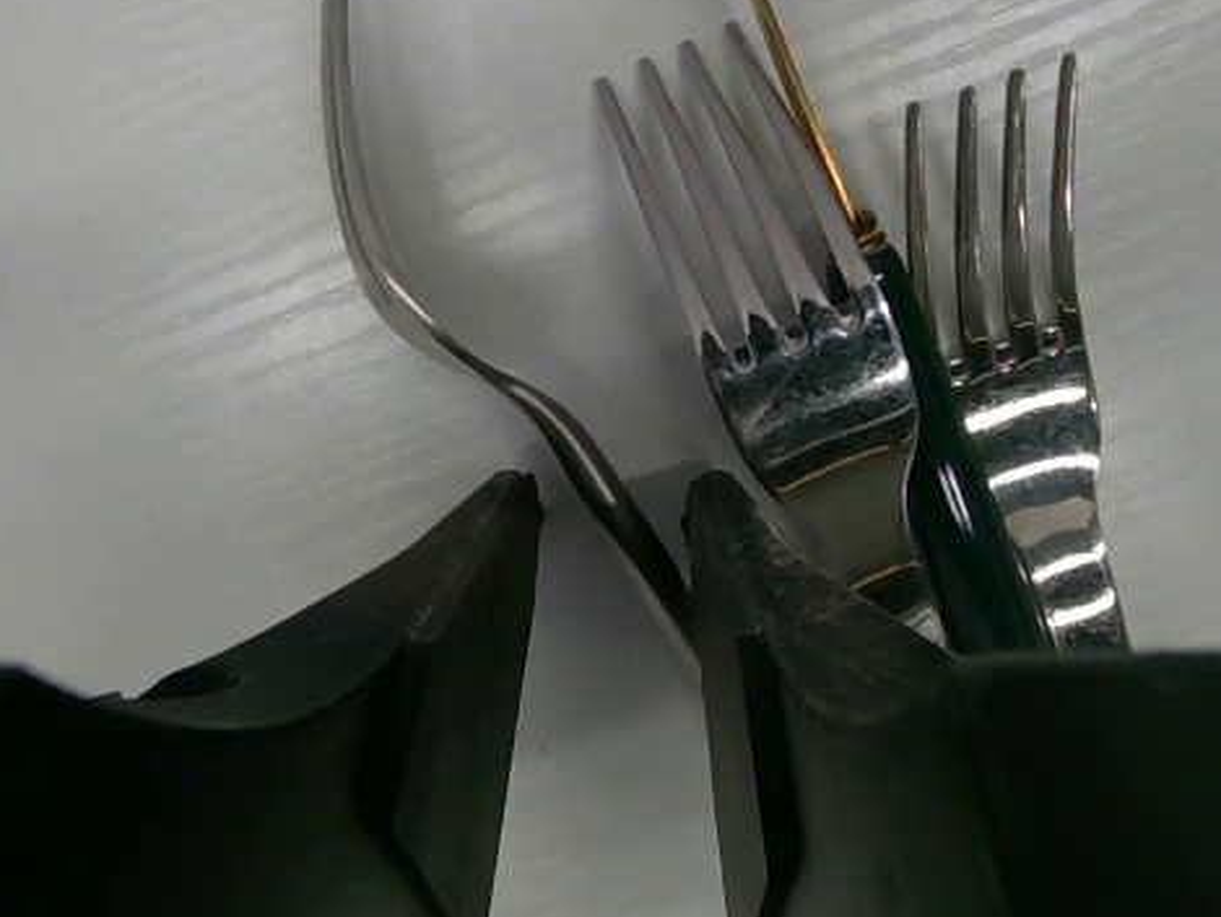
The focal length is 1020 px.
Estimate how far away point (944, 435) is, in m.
0.135
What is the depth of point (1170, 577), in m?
0.153
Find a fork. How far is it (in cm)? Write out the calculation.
Location: (809, 375)
Edge pixels: (723, 415), (897, 322)
Apparent span = √((897 − 723)² + (415 − 322)²) = 197 px
Physical span ≈ 2.5 cm
Depth = focal length × physical span ÷ apparent span = 1020 × 2.5 ÷ 197 = 12.9 cm
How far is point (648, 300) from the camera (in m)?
0.140
